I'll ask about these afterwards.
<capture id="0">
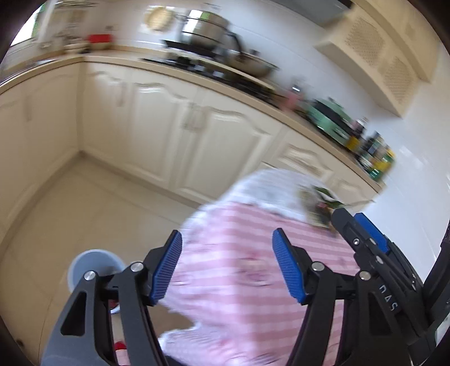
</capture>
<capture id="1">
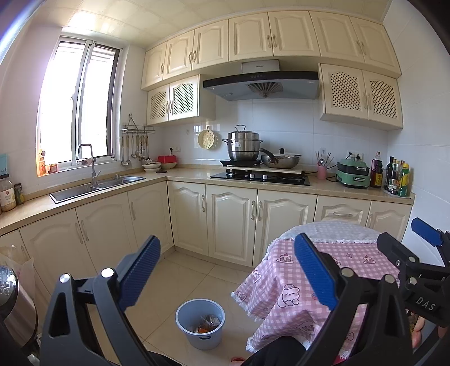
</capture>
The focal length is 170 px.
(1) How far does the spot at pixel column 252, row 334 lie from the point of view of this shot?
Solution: around 82.2 cm
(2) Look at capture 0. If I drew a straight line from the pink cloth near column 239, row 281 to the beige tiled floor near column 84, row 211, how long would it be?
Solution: around 106.0 cm
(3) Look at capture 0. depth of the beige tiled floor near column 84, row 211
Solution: around 78.9 cm
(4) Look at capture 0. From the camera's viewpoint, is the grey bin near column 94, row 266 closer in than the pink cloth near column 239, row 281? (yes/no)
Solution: no
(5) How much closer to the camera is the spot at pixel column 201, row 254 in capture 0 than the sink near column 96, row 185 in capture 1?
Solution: 97.5 cm
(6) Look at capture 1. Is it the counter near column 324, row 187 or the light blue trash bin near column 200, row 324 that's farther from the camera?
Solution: the counter
